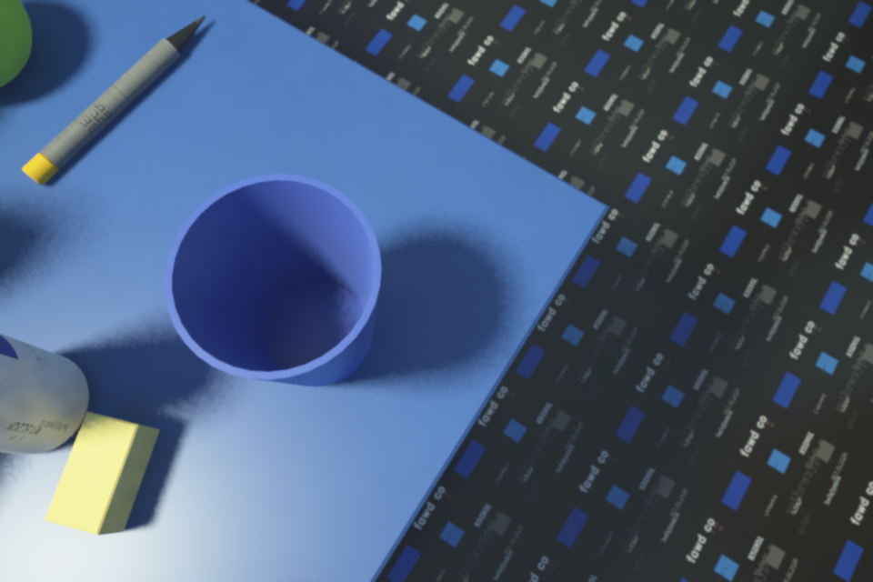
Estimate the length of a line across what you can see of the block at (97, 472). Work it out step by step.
Physical size ≈ 3.6 cm
Edge pixels: (67, 462), (139, 488)
Apparent size = sqrt((139 - 67)^2 + (488 - 462)^2) = 77 px
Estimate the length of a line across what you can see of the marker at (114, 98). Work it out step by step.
Physical size ≈ 14.3 cm
Edge pixels: (31, 177), (204, 15)
Apparent size = sqrt((204 - 31)^2 + (177 - 15)^2) = 237 px
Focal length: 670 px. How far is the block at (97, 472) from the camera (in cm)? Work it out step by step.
Distance = focal length * physical size / apparent size = 670 * 3.6 / 77 = 31.3 cm
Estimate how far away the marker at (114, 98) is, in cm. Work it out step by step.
Distance = focal length * physical size / apparent size = 670 * 14.3 / 237 = 40.4 cm
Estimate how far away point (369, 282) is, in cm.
30.8
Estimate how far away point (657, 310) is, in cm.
116.6
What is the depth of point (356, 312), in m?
0.37
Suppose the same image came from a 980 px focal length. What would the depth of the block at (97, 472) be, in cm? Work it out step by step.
Distance = focal length * physical size / apparent size = 980 * 3.6 / 77 = 45.8 cm
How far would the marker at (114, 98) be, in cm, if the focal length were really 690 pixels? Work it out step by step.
Distance = focal length * physical size / apparent size = 690 * 14.3 / 237 = 41.6 cm
